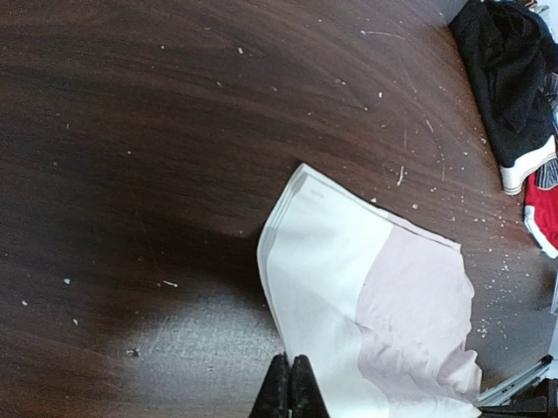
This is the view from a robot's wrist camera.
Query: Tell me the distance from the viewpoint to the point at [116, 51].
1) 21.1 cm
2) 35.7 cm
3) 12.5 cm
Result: 3)
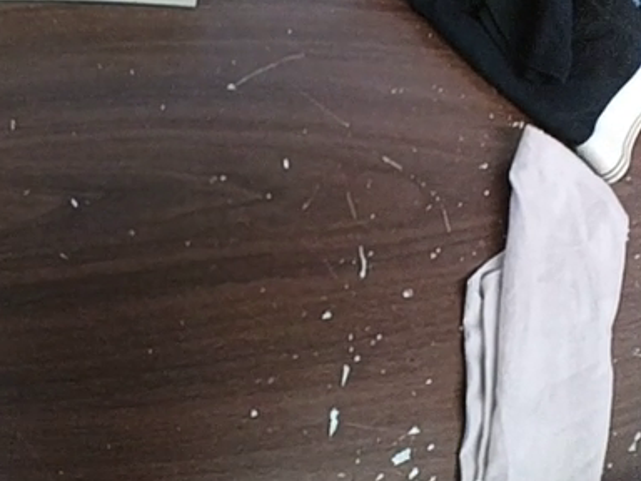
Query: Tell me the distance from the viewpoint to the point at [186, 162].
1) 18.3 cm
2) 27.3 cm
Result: 2)
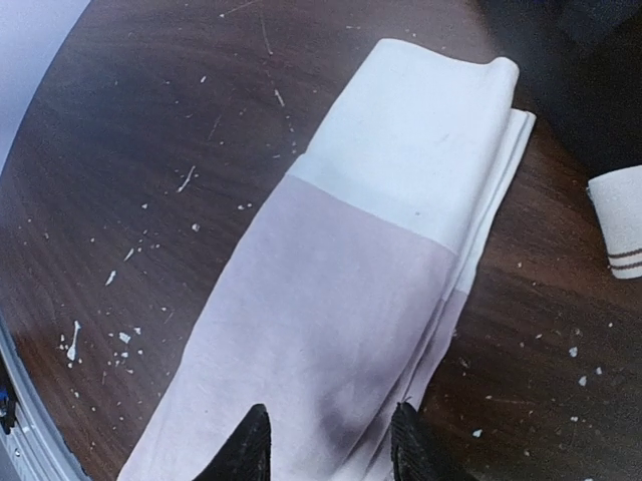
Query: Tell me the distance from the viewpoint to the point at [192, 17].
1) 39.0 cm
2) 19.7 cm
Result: 2)
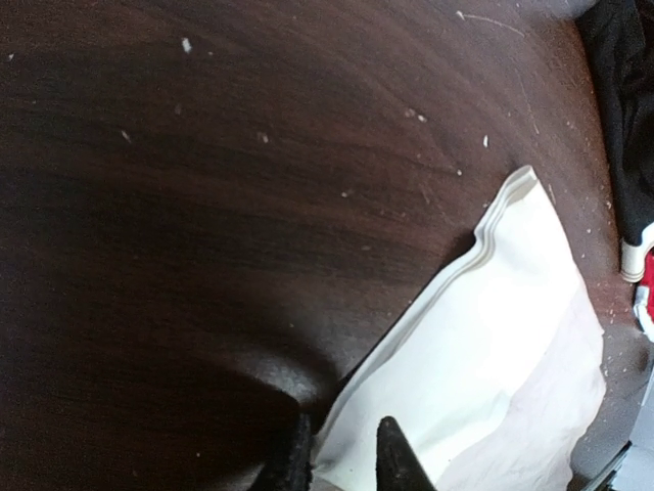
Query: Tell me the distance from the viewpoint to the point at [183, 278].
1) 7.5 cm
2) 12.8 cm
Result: 1)
